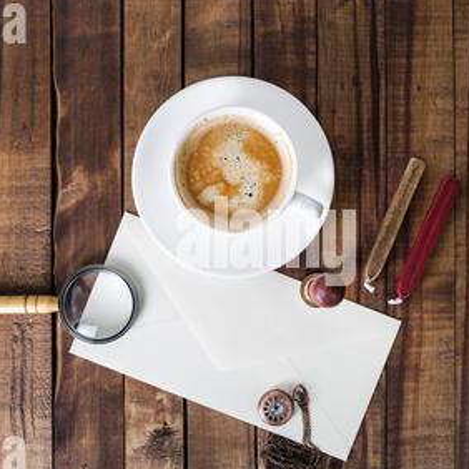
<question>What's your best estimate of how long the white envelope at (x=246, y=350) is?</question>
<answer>approximately 22.4 cm</answer>
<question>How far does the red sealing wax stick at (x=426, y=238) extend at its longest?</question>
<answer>approximately 10.5 cm</answer>
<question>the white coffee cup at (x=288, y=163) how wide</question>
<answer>approximately 8.6 cm</answer>
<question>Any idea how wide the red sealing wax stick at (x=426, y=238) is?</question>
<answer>approximately 1.4 cm</answer>
